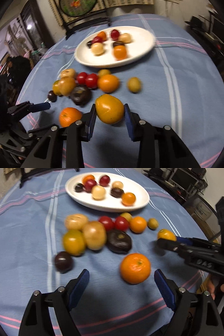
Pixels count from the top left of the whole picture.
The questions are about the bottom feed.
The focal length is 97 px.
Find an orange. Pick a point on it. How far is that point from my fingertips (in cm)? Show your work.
Where the fingertips would meet: at (121, 269), depth ≈ 13.1 cm
Orange: at (135, 268), depth ≈ 12.1 cm
Forward = object depth - fingertip depth = 12.1 - 13.1 = -1.0 cm
Right of the fingertips ≈ 1.8 cm
Down from the fingertips ≈ -0.3 cm
Straight-line distance = √(forward² + right² + down²) = √((-1.0)² + 1.8² + (-0.3)²) = 2.1 cm
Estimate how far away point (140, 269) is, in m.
0.121
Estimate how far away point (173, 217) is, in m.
0.290
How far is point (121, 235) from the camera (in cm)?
16.4
